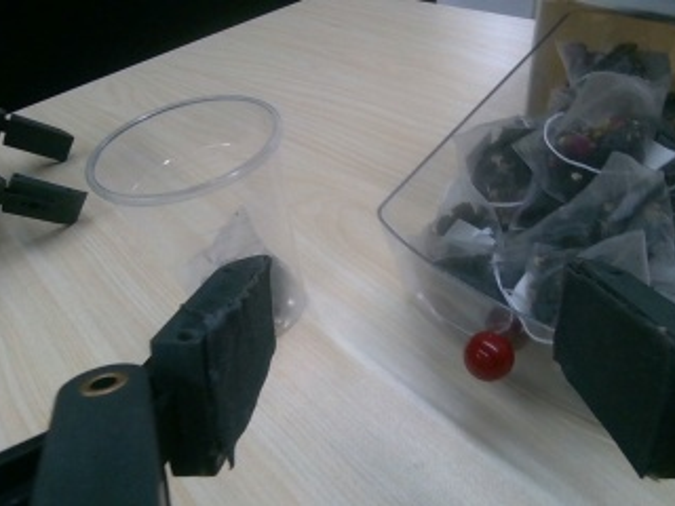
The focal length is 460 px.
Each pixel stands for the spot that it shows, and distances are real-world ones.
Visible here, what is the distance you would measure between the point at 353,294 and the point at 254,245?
0.070 metres

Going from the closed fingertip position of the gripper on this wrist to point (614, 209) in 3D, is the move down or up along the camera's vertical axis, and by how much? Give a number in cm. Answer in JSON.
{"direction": "up", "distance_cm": 2.3}

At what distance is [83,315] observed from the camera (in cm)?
24.7

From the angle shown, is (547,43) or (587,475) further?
(547,43)

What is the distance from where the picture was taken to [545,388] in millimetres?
167

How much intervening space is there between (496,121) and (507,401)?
12.0 cm

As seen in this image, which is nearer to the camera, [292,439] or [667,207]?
[667,207]

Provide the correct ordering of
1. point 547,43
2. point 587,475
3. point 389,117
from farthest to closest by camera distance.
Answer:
point 389,117 > point 547,43 > point 587,475

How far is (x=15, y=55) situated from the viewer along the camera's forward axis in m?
0.669

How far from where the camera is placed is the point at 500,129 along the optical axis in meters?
0.197

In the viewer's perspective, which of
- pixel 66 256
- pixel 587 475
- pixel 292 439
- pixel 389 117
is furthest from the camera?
pixel 389 117

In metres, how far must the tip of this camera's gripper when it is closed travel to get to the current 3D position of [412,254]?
0.052

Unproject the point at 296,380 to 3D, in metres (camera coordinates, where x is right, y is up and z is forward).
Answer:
(-0.017, -0.055, 0.199)

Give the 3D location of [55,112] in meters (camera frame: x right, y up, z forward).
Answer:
(-0.258, 0.129, 0.440)

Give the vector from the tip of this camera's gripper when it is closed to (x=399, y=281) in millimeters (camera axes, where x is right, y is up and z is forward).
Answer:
(14, -6, 119)

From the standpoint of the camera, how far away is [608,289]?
0.267 ft

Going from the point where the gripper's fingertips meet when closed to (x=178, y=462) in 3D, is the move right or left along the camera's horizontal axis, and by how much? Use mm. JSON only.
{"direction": "left", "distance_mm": 42}

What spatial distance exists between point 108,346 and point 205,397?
185mm

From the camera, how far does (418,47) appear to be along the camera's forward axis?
0.438 m

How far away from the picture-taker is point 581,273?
0.089m

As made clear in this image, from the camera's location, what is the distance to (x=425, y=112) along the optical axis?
0.348m

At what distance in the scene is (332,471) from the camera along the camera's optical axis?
16.9 cm

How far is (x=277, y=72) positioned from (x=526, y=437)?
1.260ft

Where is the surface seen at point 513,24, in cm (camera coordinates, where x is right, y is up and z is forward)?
(17.8, 23.1, 44.8)

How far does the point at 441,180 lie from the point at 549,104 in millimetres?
82

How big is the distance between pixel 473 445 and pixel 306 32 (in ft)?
1.535

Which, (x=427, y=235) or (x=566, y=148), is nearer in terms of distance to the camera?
(x=566, y=148)
